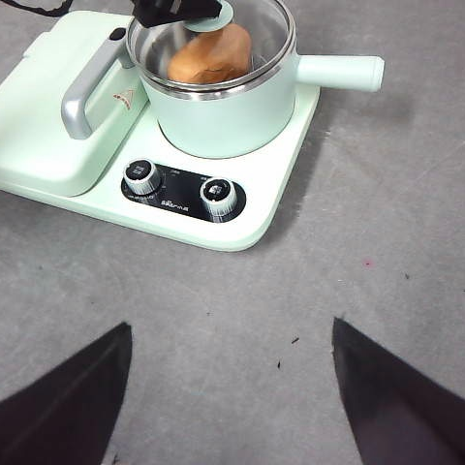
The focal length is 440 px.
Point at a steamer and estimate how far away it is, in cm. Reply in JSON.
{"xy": [222, 110], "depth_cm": 39.4}
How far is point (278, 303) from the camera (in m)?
0.42
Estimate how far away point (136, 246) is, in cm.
47.9
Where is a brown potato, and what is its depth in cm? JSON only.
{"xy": [213, 57], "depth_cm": 41.3}
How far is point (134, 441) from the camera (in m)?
0.38
